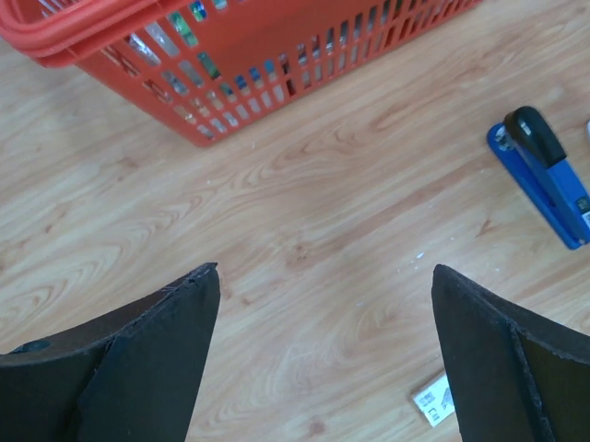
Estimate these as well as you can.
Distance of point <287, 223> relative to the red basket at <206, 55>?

185 millimeters

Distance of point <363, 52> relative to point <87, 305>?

402 millimeters

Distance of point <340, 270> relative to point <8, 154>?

414 millimeters

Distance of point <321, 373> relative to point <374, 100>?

300 millimeters

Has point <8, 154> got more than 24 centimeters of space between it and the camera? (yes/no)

Yes

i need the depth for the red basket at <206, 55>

313 millimeters

